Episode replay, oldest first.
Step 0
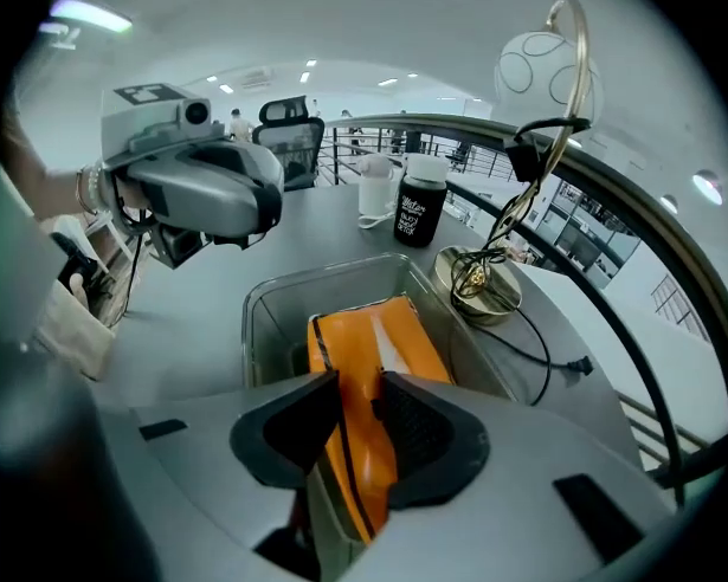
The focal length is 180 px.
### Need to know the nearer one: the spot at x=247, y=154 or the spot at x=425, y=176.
spot at x=247, y=154

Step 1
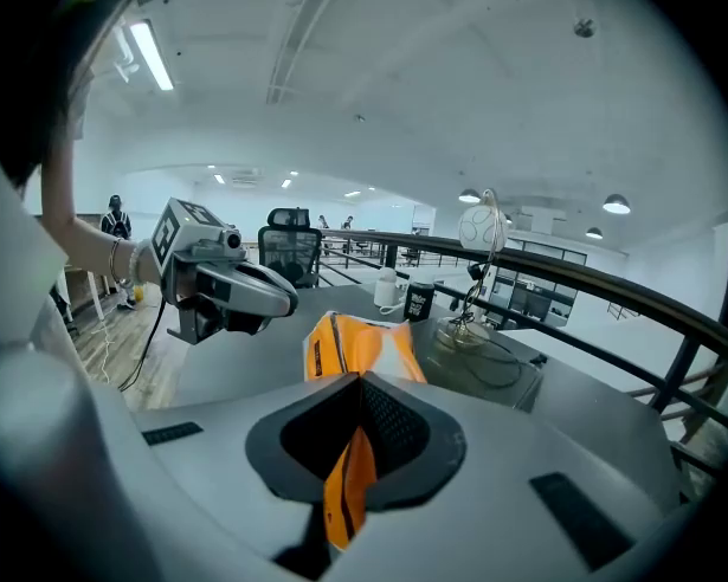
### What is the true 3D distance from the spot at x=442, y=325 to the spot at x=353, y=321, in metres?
0.412

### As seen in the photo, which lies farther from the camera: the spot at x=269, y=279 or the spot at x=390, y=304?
spot at x=390, y=304

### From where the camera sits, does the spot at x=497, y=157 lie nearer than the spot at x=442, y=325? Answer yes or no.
no

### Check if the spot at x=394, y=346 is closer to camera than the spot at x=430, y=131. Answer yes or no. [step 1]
yes

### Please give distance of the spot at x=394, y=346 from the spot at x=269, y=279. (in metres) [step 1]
0.150

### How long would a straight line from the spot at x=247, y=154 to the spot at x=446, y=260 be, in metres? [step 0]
0.281

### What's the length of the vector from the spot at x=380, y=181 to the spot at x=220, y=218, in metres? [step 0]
0.356

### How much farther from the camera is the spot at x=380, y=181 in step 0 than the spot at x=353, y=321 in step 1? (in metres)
0.205

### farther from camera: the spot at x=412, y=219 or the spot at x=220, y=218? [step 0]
spot at x=412, y=219

